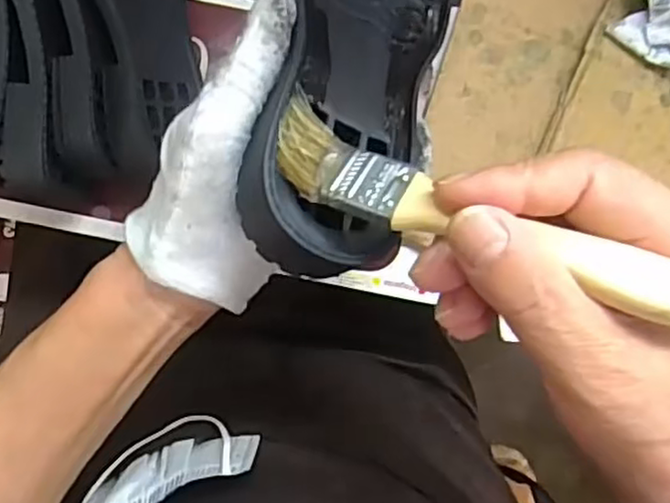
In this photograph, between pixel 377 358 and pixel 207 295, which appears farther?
pixel 377 358

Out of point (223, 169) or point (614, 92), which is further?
point (614, 92)

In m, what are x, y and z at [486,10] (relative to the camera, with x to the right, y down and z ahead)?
(0.087, -0.139, 0.389)

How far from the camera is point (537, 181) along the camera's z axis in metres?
0.190

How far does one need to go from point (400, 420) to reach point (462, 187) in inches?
10.43

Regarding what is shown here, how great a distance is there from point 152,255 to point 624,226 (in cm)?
15.4

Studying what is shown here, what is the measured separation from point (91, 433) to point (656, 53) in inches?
13.62

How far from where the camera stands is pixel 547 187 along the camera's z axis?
19.0cm

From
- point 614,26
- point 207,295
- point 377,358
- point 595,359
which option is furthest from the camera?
point 377,358

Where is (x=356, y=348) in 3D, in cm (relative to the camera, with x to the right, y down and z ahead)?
(1.4, 6.4, 46.7)

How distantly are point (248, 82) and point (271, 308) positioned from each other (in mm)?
251

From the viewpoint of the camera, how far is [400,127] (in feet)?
0.839

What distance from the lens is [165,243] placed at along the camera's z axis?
244 mm

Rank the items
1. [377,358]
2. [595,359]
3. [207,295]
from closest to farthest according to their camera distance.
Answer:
1. [595,359]
2. [207,295]
3. [377,358]

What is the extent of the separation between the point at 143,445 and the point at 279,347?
116 millimetres

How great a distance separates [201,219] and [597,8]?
0.281m

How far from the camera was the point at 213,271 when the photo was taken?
25.6 cm

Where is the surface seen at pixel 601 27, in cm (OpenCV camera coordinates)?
(15.3, -12.8, 38.7)

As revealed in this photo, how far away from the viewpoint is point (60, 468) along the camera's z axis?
27.9 cm

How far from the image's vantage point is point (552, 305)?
0.593 ft

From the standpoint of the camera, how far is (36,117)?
1.097 ft

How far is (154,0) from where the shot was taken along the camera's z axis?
36.5cm

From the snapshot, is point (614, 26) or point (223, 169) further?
point (614, 26)
